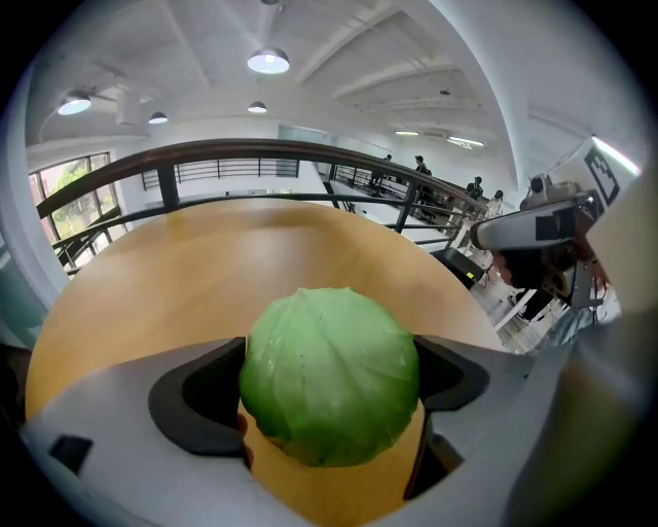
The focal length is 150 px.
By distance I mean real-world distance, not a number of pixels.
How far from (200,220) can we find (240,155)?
292mm

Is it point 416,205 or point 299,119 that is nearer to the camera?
point 416,205

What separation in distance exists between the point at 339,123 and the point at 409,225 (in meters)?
6.280

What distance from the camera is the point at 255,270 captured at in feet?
0.810

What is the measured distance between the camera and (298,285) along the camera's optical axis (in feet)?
0.769

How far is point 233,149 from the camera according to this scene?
434 mm

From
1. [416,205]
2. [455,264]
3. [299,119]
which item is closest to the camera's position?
[455,264]

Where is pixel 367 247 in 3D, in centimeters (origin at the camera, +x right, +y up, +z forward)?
(9.4, 3.4, 37.0)

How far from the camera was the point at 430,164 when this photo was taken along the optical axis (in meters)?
5.151

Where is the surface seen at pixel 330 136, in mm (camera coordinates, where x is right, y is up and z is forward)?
(58, 4952, 5155)

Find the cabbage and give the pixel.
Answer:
(331, 372)

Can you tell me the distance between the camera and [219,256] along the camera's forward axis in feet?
0.846

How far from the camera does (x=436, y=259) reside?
386mm

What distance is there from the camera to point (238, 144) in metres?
0.432

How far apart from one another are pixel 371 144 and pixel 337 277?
7.710 m

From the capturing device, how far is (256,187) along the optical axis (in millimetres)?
5054

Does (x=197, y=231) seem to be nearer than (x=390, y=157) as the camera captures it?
Yes

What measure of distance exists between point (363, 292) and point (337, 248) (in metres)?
0.132
